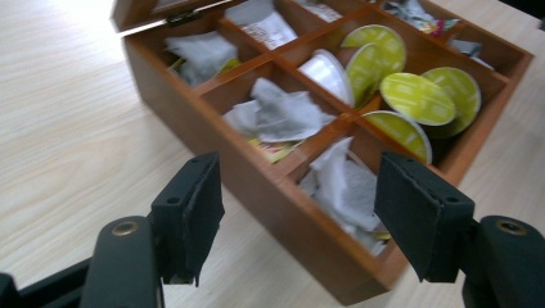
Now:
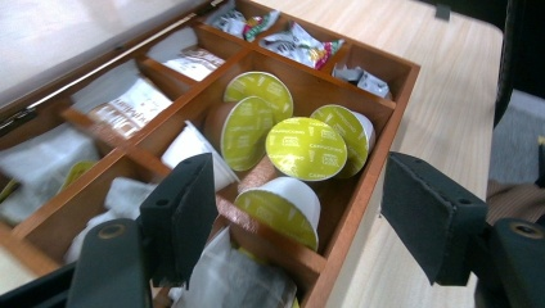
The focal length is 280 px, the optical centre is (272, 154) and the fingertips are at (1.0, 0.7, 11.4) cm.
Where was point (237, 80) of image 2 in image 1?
[358, 30]
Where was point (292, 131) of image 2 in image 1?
[406, 82]
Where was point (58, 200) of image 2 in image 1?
[223, 77]
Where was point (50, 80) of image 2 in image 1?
out of view
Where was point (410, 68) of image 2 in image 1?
[523, 55]
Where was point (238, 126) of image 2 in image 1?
[360, 66]
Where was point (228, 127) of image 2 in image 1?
[353, 63]
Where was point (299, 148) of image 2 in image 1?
[412, 96]
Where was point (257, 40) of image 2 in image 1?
[378, 3]
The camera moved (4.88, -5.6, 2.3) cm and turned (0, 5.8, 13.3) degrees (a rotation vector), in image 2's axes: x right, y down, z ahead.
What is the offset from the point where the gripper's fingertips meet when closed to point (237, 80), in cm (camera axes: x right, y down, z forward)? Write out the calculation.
Same point in image 1: (358, 30)
Lens distortion: small
With the camera's turn undone = (358, 30) rotated by (0, -5.8, -13.3) degrees = (298, 20)
Parallax in x = 298 - 237 = 61 px
Pixels from centre = 298 - 272 = 26 px
Depth = (focal length * move right - pixels from centre * move ahead) / parallax = (280 * 4.88 - 26 * 2.3) / 61 = (1366.4 - 59.8) / 61 = 1306.6 / 61 = 21.4 cm
Right of the camera = (x - centre x) * depth / focal length = (237 - 272) * 21.4 / 280 = -2.7 cm
Down from the camera = (y - centre y) * depth / focal length = (80 - 154) * 21.4 / 280 = -5.7 cm
Offset = (right, down, depth) - fingertips = (-2.7, -5.7, 21.4) - (1.0, 0.7, 11.4) = (-3.7, -6.4, 10.0) cm
Between the fingers? no
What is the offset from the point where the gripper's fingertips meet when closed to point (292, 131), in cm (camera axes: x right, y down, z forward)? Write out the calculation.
Same point in image 1: (406, 82)
Lens distortion: small
With the camera's turn undone = (406, 82) rotated by (0, -5.8, -13.3) degrees = (354, 60)
Parallax in y = 60 - 131 = -71 px
Pixels from centre = 60 - 154 = -94 px
Depth = (focal length * move down - pixels from centre * move ahead) / parallax = (280 * (-5.6) - (-94) * 2.3) / (-71) = (-1568 - (-216.2)) / (-71) = -1351.8 / (-71) = 19.0 cm
Right of the camera = (x - centre x) * depth / focal length = (292 - 272) * 19.0 / 280 = 1.4 cm
Down from the camera = (y - centre y) * depth / focal length = (131 - 154) * 19.0 / 280 = -1.6 cm
Offset = (right, down, depth) - fingertips = (1.4, -1.6, 19.0) - (1.0, 0.7, 11.4) = (0.4, -2.3, 7.6) cm
Between the fingers? no
